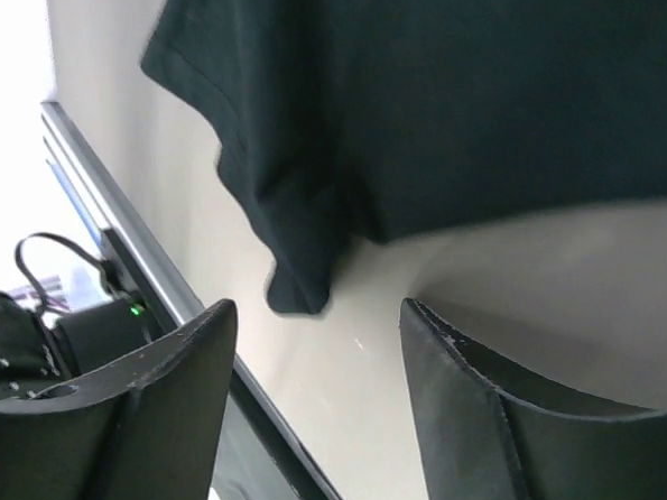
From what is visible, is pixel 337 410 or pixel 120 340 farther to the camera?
pixel 120 340

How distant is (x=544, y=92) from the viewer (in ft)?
0.315

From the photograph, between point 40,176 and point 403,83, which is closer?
point 403,83

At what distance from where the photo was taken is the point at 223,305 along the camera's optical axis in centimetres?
13.5

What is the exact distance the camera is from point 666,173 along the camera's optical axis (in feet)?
0.271

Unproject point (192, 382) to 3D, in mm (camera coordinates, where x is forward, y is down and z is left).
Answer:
(94, 29, 31)

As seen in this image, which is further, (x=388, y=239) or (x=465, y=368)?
(x=388, y=239)

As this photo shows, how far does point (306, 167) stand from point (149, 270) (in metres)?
0.220

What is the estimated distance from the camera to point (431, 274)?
13.7cm

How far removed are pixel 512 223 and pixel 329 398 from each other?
0.406 ft

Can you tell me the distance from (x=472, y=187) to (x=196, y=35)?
0.140 m

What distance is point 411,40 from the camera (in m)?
0.118

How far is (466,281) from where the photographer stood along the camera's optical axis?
0.128 m

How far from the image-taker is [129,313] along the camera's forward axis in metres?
0.331

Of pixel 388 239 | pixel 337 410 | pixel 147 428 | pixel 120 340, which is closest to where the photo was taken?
pixel 147 428

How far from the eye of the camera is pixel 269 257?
20.4 centimetres

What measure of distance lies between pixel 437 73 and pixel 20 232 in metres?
0.629

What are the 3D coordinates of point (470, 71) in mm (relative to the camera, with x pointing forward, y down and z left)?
(108, -44, -34)

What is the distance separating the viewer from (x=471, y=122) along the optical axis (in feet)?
0.365

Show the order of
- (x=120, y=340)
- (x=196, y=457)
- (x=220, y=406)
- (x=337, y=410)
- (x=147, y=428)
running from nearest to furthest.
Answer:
(x=147, y=428) → (x=196, y=457) → (x=220, y=406) → (x=337, y=410) → (x=120, y=340)

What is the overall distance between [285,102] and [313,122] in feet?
0.037

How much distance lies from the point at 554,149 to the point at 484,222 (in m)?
0.027

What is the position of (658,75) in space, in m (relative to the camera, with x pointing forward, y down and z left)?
(0.080, -0.032, -0.060)
